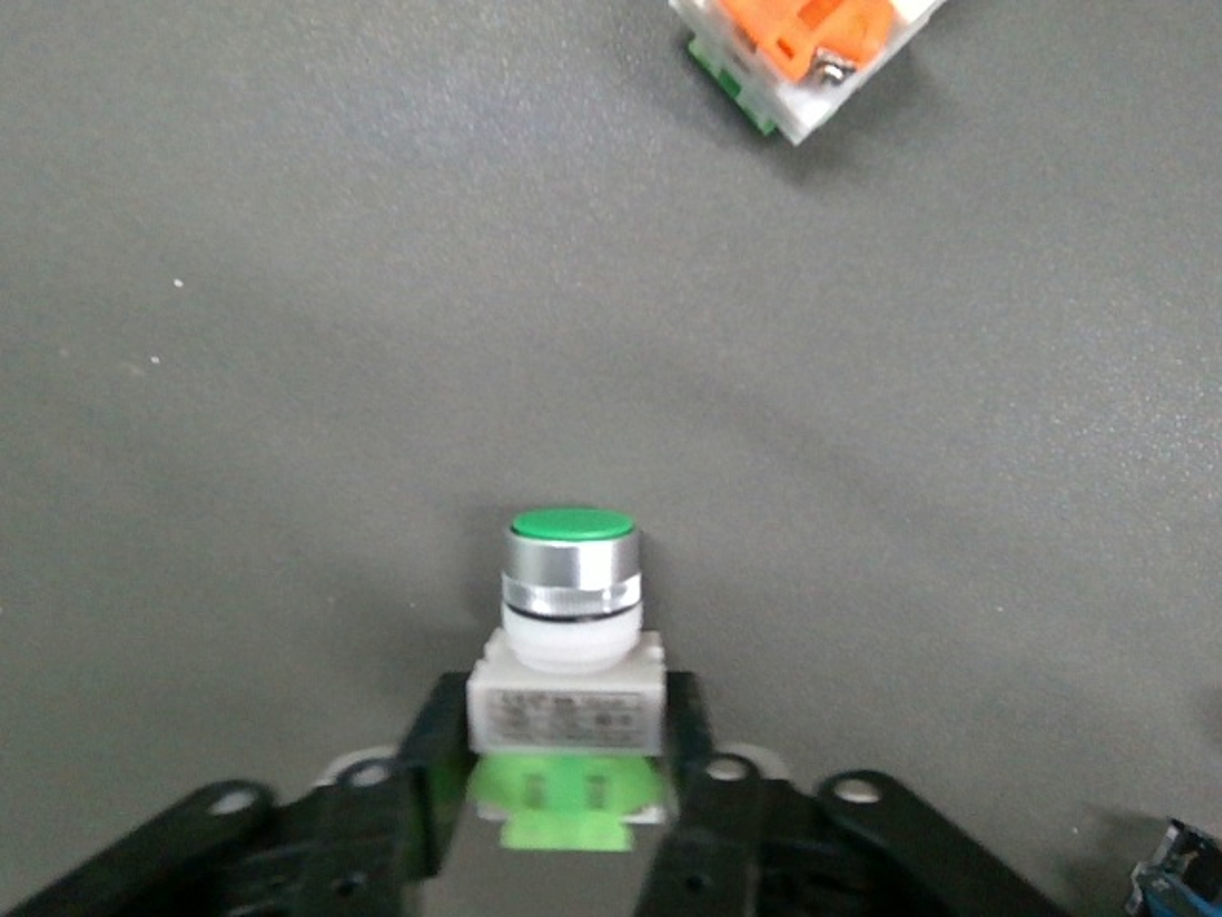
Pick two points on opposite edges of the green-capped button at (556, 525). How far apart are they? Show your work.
Real size ≈ 2.4 cm
Edge pixels: (512, 525), (632, 525)
Size in the image = 632 - 512 = 120 px
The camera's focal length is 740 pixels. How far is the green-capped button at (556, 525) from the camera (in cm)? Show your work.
Distance = focal length × real size / size in the image = 740 × 2.4 / 120 = 14.8 cm
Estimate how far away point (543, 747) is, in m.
0.14
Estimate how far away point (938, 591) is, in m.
0.16
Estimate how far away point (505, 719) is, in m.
0.14
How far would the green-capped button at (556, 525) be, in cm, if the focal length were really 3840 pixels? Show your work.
Distance = focal length × real size / size in the image = 3840 × 2.4 / 120 = 76.8 cm
